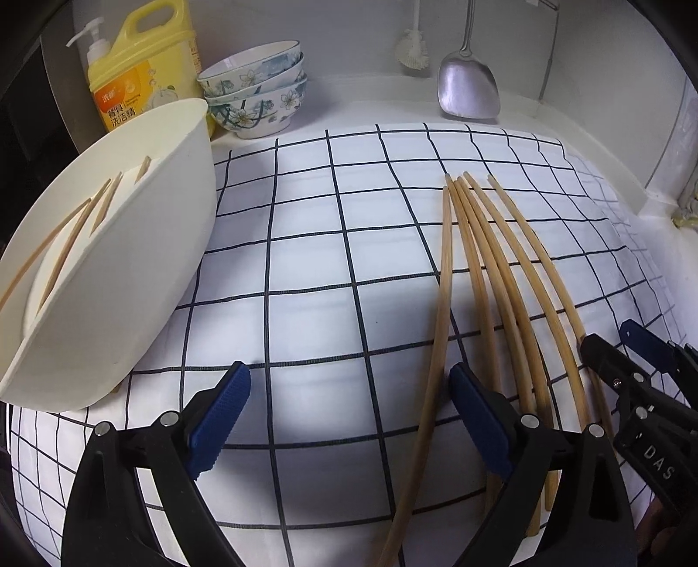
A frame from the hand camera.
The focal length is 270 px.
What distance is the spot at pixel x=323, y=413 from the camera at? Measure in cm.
about 10.8 centimeters
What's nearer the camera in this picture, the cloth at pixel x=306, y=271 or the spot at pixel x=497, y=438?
the spot at pixel x=497, y=438
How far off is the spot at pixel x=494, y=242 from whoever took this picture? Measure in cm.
about 15.4 centimeters
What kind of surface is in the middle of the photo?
A white cloth with black grid lines
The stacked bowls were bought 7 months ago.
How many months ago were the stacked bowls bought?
7 months ago
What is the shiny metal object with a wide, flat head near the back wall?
A spatula (turner)
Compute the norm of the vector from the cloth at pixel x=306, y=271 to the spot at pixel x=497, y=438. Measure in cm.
about 12.3 centimeters
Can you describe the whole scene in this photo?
Several thin brown sticks lie side by side on a white cloth with a black grid pattern, and more sticks rest in a large white container on the left. A yellow bottle, a stack of patterned bowls and a metal spatula are at the back. Black gripper parts with blue pads reach in from the bottom and right edges.
